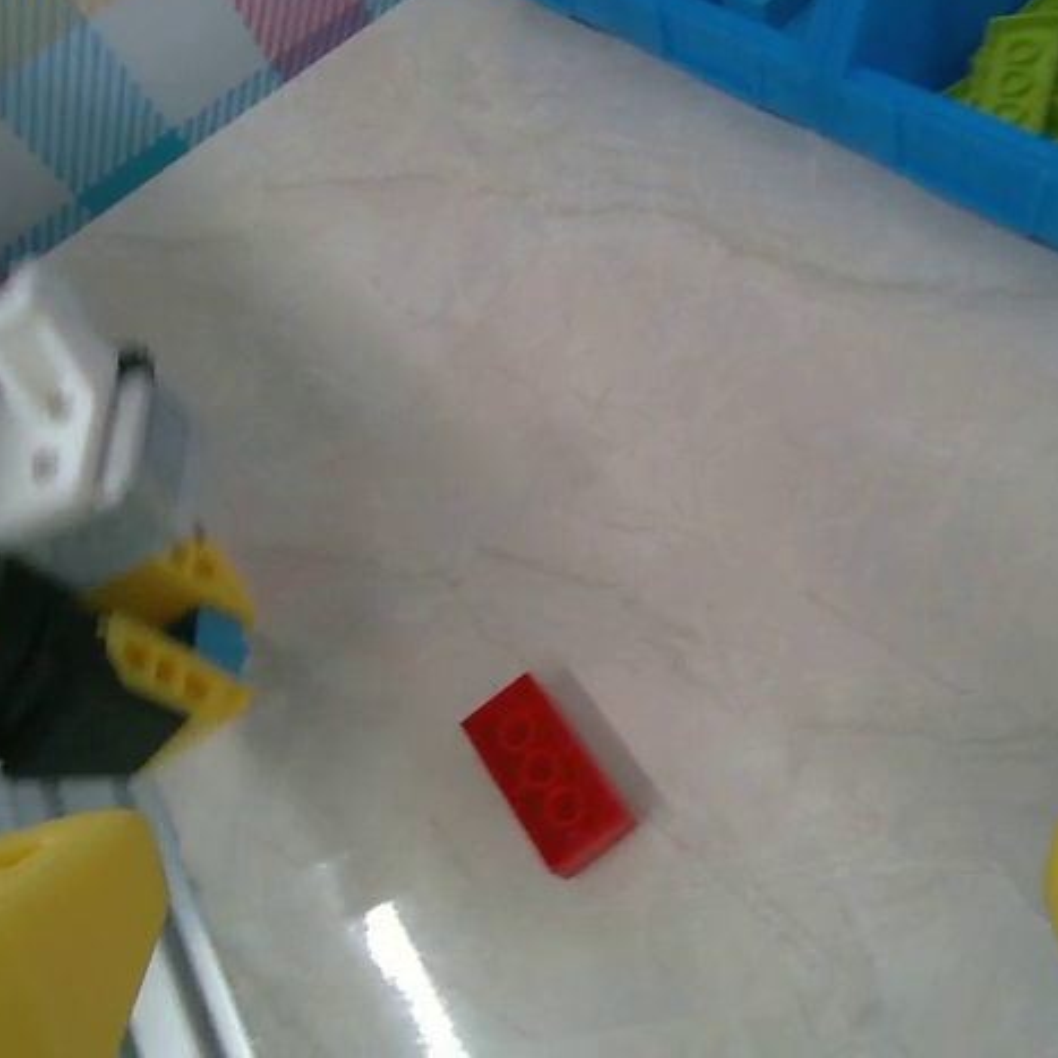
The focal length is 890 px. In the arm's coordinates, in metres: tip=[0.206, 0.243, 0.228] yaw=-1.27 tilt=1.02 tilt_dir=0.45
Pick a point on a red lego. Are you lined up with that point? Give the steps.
Red lego: pixel (569, 809)
Going straight down, the gripper lands at: (765, 985)
Error right in the picture ≈ -0.058 m
Error up in the picture ≈ 0.053 m
Picture right, in the arm's axes = (cos(yaw), sin(yaw)) = (cos(-1.27), sin(-1.27)) = (0.296, -0.955)
Picture up, in the arm's axes = (-sin(yaw), cos(yaw)) = (0.955, 0.296)
Move = error right × picture right + error up × picture up = -0.058 × (0.296, -0.955) + 0.053 × (0.955, 0.296) = (0.033, 0.071) m
New position = tip + move = (0.206, 0.243) + (0.033, 0.071) = (0.239, 0.314) m
Distance to move = √(0.033² + 0.071²) = 0.078 m
Lined up (within 0.02 m)? 0.078 ≥ 0.02, so no
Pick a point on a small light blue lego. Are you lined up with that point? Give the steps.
Small light blue lego: pixel (214, 633)
Going straight down, the gripper lands at: (765, 985)
Error right in the picture ≈ -0.166 m
Error up in the picture ≈ 0.104 m
Picture right, in the arm's axes = (cos(yaw), sin(yaw)) = (cos(-1.27), sin(-1.27)) = (0.296, -0.955)
Picture up, in the arm's axes = (-sin(yaw), cos(yaw)) = (0.955, 0.296)
Move = error right × picture right + error up × picture up = -0.166 × (0.296, -0.955) + 0.104 × (0.955, 0.296) = (0.050, 0.189) m
New position = tip + move = (0.206, 0.243) + (0.050, 0.189) = (0.256, 0.432) m
Distance to move = √(0.050² + 0.189²) = 0.196 m
Lined up (within 0.02 m)? 0.196 ≥ 0.02, so no
